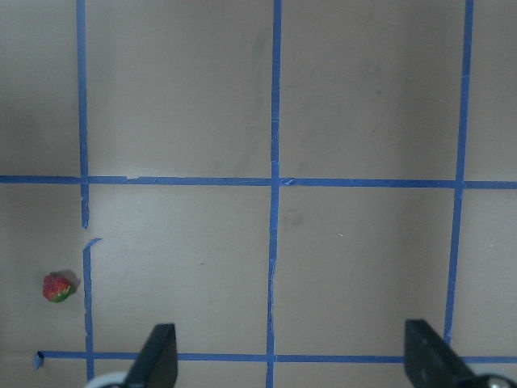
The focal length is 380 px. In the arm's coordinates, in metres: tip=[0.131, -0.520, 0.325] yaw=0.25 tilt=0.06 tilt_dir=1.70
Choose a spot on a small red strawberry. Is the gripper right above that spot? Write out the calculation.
Small red strawberry: at (56, 286)
Where the gripper would land: (270, 229)
Gap right in the picture ≈ -0.271 m
Gap up in the picture ≈ -0.064 m
Picture right, in the arm's axes = (cos(yaw), sin(yaw)) = (cos(0.25), sin(0.25)) = (0.969, 0.247)
Picture up, in the arm's axes = (-sin(yaw), cos(yaw)) = (-0.247, 0.969)
Move = gap right × picture right + gap up × picture up = -0.271 × (0.969, 0.247) + (-0.064) × (-0.247, 0.969) = (-0.247, -0.129) m
New position = tip + move = (0.131, -0.520) + (-0.247, -0.129) = (-0.116, -0.649) m
Distance to move = √((-0.247)² + (-0.129)²) = 0.279 m
Lined up (within 0.02 m)? 0.279 ≥ 0.02, so no
